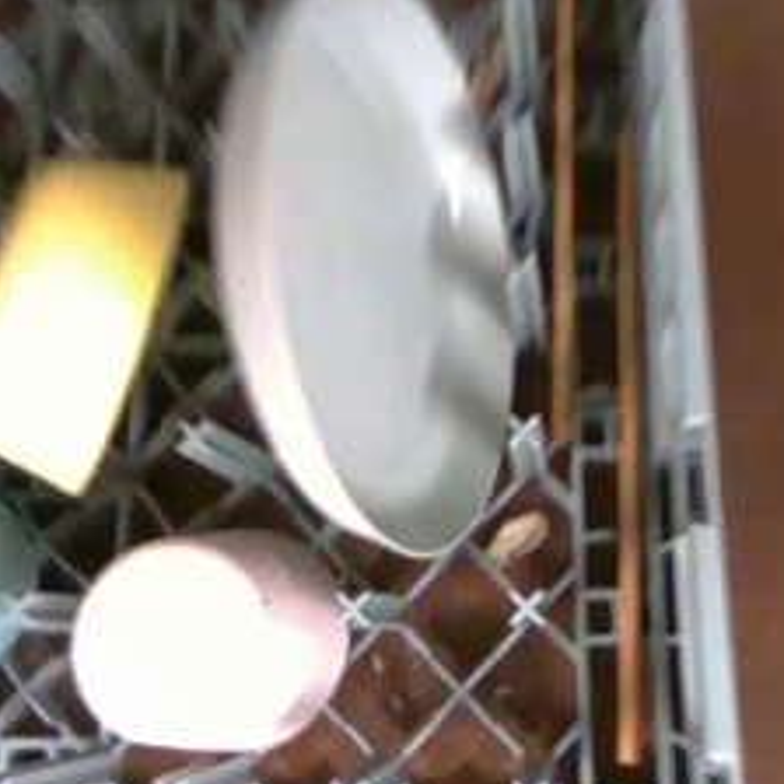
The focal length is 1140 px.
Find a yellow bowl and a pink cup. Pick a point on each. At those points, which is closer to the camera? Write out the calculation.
Yellow bowl: at (68, 316), depth ≈ 37.0 cm
Pink cup: at (211, 645), depth ≈ 33.1 cm
Comparison: 33.1 < 37.0
Closer to the camera: pink cup
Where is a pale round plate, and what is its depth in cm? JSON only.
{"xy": [379, 267], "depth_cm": 38.6}
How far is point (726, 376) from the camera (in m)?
0.451
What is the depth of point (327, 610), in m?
0.386
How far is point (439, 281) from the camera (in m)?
0.420
